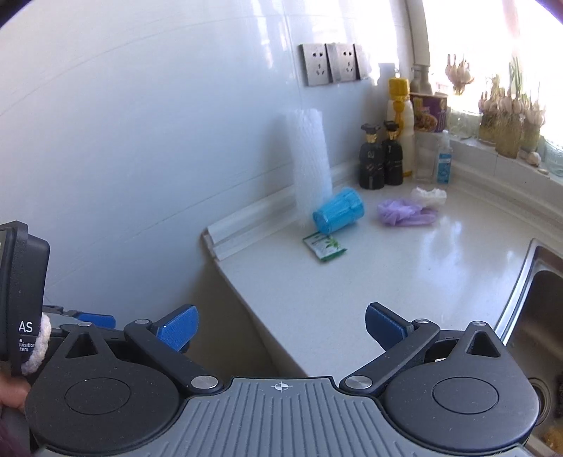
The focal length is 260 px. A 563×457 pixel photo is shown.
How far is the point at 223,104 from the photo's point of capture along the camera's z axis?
380 mm

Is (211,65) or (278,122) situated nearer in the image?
(211,65)

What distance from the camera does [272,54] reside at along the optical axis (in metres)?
0.377

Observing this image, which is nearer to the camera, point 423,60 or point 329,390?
point 329,390

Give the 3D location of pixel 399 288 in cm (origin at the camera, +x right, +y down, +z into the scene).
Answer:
(16.8, 6.8, 35.4)

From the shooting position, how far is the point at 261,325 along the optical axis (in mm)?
355

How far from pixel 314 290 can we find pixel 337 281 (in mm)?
39

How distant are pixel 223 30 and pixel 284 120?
8.07 inches

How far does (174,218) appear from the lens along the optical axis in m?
0.422

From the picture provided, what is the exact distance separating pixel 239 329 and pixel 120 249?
35.1 centimetres

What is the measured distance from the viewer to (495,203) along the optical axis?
0.466m

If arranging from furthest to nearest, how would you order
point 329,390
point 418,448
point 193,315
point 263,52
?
point 263,52 > point 193,315 > point 329,390 > point 418,448

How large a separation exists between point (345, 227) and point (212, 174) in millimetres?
264

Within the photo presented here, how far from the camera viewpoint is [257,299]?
38.9 cm

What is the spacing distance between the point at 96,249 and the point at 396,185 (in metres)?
0.651

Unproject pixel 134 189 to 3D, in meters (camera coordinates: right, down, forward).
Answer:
(-0.236, -0.083, 0.360)

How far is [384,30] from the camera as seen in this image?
0.467 m

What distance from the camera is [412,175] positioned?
0.603 meters

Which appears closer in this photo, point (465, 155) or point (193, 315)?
point (193, 315)

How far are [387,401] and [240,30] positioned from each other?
48.5 centimetres

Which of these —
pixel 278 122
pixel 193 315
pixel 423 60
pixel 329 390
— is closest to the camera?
pixel 329 390

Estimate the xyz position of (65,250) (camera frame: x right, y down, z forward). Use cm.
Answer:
(-36.3, 1.3, 32.5)

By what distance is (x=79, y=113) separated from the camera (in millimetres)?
255
